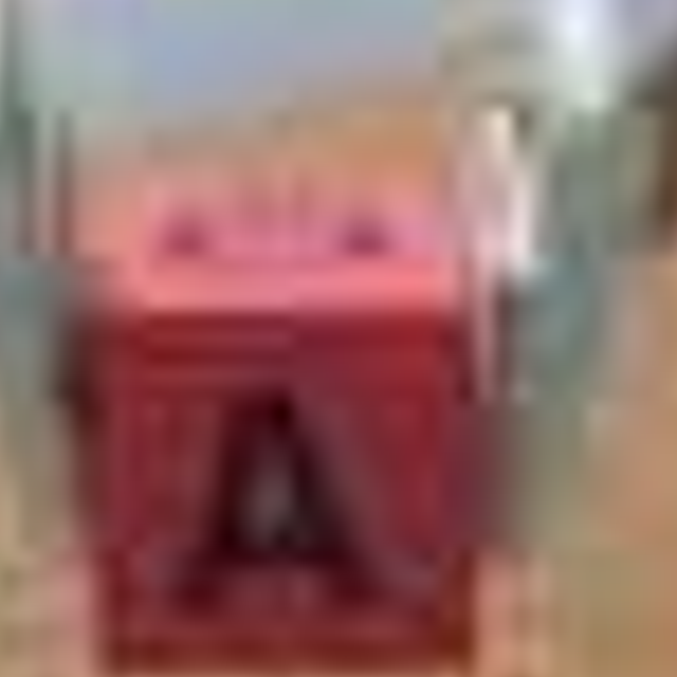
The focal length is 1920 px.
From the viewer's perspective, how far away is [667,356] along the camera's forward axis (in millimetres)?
385

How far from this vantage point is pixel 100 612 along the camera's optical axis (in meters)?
0.186

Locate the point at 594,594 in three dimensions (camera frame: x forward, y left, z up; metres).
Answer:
(0.308, -0.041, -0.041)

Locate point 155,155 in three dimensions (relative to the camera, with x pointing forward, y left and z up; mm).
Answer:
(584, 55, 55)

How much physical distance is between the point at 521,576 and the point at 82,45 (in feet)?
2.106

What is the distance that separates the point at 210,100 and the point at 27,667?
624mm

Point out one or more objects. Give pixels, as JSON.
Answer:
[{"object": "pink block", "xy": [283, 503]}]

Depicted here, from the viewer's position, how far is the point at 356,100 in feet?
1.972

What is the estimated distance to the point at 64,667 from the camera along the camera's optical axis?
12.66 inches

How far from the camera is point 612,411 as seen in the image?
14.47 inches

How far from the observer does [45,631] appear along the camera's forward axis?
33.5 cm

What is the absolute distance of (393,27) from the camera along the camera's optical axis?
2.958ft

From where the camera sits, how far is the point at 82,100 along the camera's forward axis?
3.028ft
